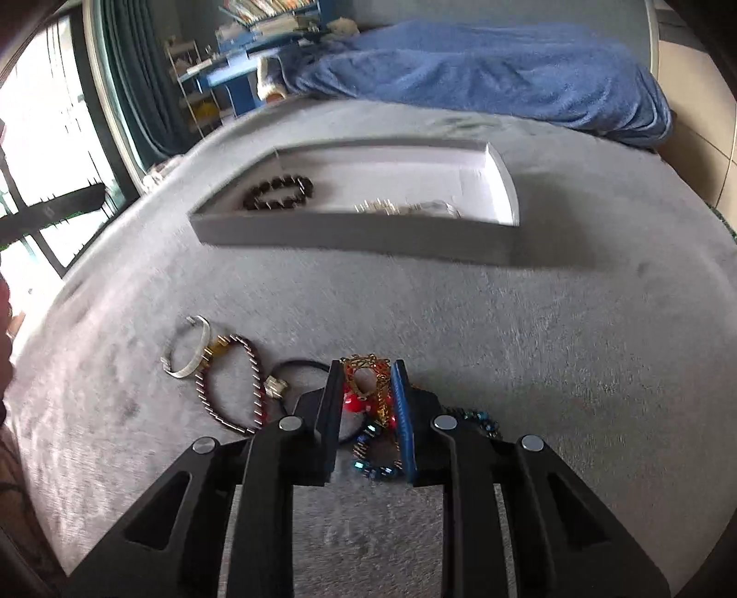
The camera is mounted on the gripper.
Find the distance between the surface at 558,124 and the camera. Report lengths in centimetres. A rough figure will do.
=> 51 cm
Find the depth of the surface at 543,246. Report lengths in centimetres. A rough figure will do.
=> 20 cm
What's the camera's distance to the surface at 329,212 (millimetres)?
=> 191 mm
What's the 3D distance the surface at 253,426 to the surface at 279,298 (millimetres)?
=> 92 mm
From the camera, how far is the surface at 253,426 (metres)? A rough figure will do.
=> 0.13 m
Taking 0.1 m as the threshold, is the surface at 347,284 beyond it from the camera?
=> yes
